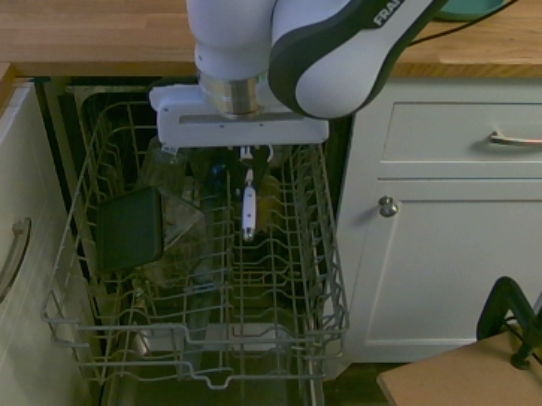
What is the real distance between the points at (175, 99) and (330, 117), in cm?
20.7
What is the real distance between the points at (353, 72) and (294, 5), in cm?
8.7
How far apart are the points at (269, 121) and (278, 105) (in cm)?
3.7
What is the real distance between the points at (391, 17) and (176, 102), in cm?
27.9
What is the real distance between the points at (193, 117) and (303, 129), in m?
0.127
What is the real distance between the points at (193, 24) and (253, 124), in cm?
15.3
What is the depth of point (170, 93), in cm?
66.8
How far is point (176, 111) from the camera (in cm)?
67.2
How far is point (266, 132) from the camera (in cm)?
68.6
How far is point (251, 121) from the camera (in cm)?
67.7
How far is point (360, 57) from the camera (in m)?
0.480
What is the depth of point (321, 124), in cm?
66.8
